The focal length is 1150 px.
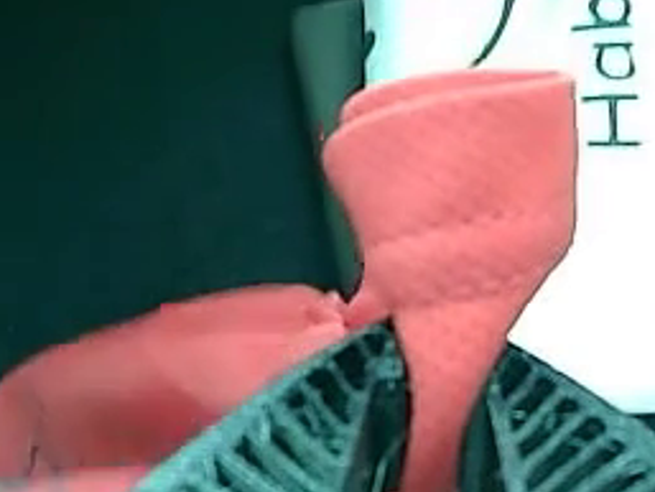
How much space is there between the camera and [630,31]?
0.328 metres

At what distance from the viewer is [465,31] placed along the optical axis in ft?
1.105

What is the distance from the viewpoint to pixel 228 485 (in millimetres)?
108

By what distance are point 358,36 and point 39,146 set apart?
0.347 feet

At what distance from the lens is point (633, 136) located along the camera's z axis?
0.318 meters

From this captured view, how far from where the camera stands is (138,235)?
1.211 ft

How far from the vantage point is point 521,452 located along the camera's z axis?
0.112 meters

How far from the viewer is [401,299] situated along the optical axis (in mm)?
129

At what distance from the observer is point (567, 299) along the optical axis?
0.305 metres

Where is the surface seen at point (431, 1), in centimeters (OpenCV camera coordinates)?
(3.1, -7.4, 34.4)

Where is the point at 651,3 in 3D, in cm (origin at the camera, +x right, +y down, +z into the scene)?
(9.6, -7.2, 33.0)

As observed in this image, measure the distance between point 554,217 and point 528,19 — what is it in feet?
0.734

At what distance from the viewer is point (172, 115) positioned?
1.246 ft

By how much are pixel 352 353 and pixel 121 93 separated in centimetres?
27.3

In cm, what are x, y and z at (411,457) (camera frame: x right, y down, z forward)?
(0.9, 2.3, 12.9)
